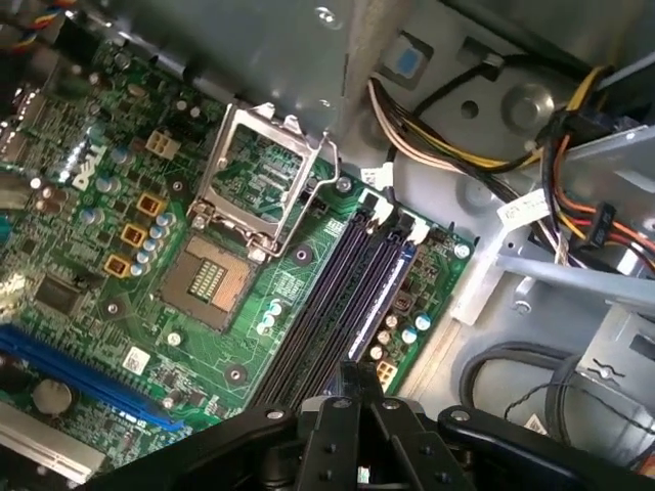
### Camera-to-point 369,339 range?
8.0 inches

### I'd like the distance from the camera to point 50,99.
8.3 inches

### From the camera, how far is point 128,116?
8.3 inches

### What depth would a depth sensor at the camera report for point 1,394?
8.5 inches

### In terms of distance to the camera, which is greater: point 171,456 or point 443,184?
point 443,184

